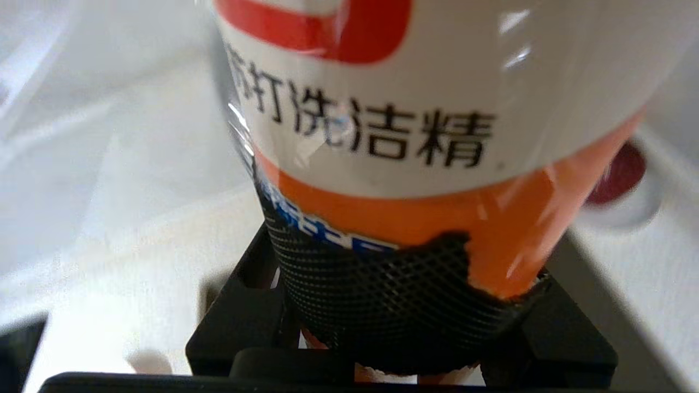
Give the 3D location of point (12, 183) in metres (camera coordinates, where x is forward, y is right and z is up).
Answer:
(0.474, -0.458, 0.024)

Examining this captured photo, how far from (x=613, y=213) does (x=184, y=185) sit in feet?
1.93

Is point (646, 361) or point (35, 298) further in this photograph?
point (35, 298)

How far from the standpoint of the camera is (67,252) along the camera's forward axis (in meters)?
0.59

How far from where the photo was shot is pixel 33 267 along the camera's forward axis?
604 mm

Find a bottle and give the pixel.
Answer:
(415, 136)

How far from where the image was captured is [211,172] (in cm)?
52.2

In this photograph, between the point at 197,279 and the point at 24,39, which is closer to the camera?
the point at 24,39

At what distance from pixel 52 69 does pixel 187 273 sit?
1.100ft

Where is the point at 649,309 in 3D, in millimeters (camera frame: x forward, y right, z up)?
(375, 321, -117)

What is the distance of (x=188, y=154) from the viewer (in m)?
0.49

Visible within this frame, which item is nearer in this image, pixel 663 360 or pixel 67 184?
pixel 663 360

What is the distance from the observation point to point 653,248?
16.00 inches

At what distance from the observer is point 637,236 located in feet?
1.37

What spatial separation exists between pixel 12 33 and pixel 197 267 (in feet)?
1.22

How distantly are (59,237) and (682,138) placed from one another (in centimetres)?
87.1

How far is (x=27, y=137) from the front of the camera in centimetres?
43.0

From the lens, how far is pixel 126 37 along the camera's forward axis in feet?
1.23
